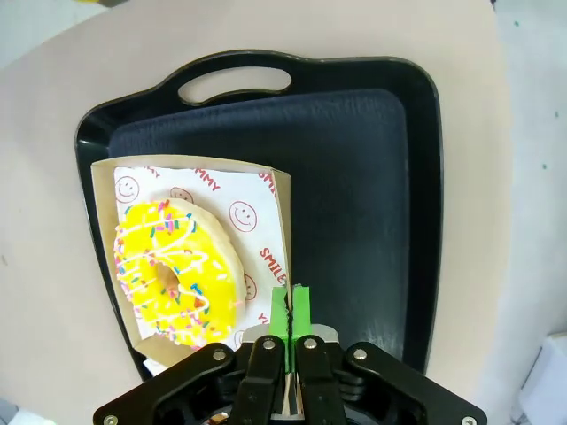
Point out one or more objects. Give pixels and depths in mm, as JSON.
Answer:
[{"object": "yellow sprinkled donut", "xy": [175, 271], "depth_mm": 154}, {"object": "cardboard box", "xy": [270, 189], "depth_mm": 148}, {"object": "tray", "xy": [371, 177], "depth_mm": 237}]

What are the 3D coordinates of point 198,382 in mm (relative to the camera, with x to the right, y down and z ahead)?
(-26, 48, 85)

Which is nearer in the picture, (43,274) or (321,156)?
(321,156)

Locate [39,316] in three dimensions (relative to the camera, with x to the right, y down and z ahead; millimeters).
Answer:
(-333, 131, 332)

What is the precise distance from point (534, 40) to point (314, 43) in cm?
122.6

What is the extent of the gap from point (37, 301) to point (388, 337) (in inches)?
16.71

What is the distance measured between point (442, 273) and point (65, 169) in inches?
14.63

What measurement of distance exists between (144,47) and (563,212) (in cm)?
154.3

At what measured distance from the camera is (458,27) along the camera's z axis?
198 mm

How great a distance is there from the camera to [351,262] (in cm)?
25.7

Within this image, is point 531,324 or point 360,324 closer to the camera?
point 360,324

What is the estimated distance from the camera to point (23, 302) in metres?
0.331

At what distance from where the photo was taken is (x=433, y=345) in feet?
0.911

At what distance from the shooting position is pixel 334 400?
0.074m

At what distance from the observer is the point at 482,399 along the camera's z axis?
1349mm

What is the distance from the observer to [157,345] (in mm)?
190

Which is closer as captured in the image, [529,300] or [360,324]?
[360,324]

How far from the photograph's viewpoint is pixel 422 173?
0.223m
